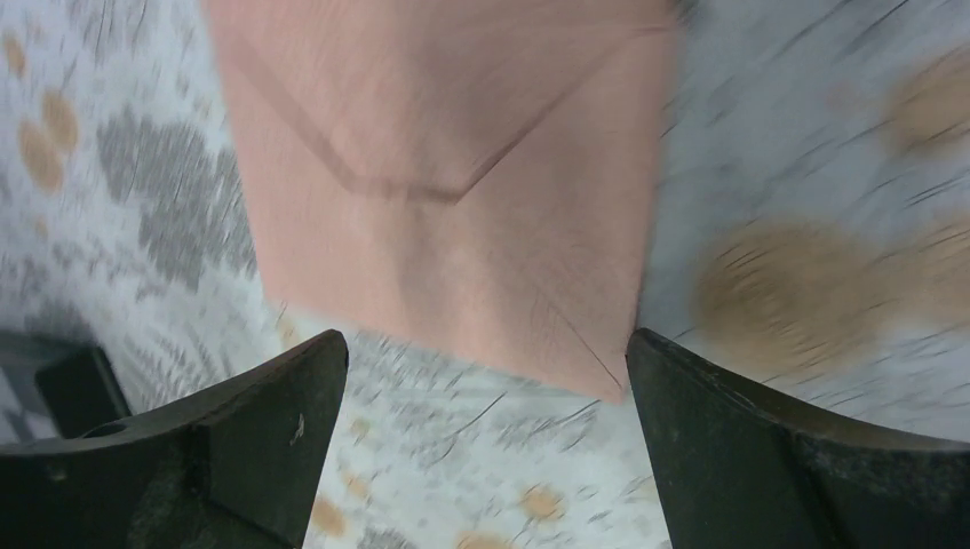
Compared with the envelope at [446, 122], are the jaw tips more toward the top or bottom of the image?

Bottom

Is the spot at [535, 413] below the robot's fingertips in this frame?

Yes

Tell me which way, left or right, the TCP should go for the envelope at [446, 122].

left

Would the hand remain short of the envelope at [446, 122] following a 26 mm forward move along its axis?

Yes

